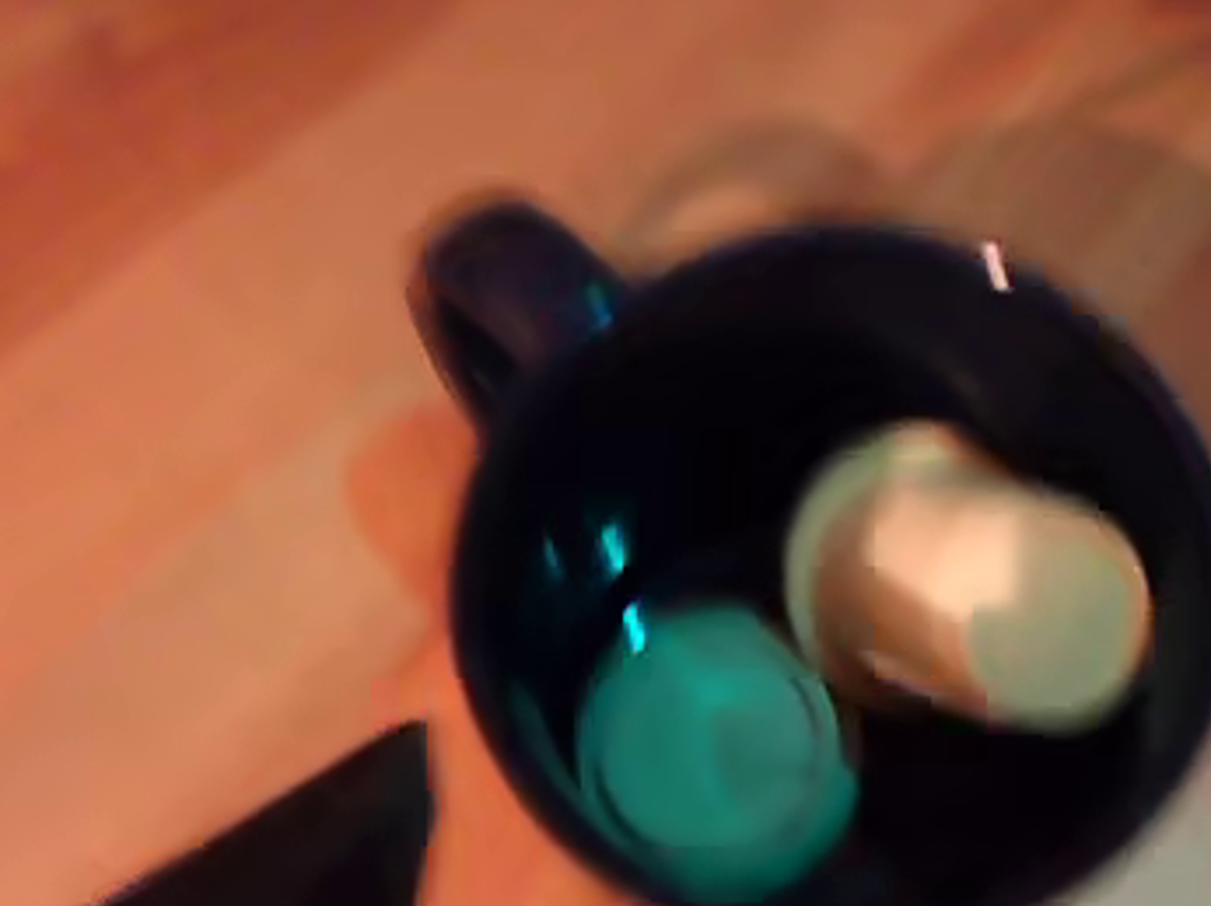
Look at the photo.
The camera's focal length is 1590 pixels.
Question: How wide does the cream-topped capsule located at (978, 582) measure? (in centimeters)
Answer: 3 cm

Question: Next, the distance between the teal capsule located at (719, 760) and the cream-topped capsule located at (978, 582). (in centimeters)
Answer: 5 cm

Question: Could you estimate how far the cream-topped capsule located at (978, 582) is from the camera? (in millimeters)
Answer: 180 mm

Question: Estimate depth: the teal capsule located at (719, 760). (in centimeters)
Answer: 20 cm

